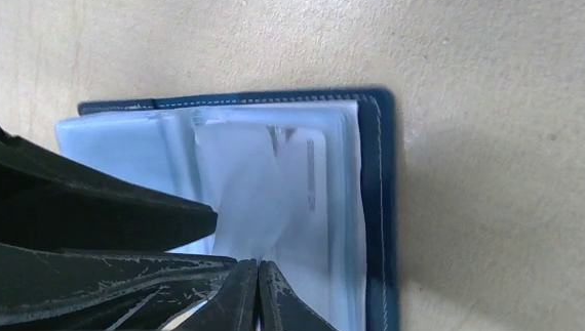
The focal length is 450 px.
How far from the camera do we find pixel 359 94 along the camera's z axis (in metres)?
0.142

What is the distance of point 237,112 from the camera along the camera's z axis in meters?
0.168

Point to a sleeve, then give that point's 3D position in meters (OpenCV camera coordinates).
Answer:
(316, 181), at (0.008, 0.006, 0.153)

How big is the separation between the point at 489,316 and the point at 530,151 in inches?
2.13

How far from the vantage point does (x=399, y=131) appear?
13.9 centimetres

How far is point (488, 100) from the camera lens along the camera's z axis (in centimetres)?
12.4

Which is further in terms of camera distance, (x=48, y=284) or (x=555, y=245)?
(x=555, y=245)

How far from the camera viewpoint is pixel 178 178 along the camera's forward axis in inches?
7.41

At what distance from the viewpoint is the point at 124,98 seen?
0.207 m

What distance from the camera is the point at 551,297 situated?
129 mm

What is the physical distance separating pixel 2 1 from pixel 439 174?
248 millimetres

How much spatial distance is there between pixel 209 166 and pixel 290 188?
0.039 meters

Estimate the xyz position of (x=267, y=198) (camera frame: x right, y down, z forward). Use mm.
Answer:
(-10, 12, 166)

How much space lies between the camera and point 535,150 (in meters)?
0.121

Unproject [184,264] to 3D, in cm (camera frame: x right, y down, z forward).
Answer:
(-3.4, 3.1, 13.6)

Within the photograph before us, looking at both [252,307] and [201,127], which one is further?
[201,127]
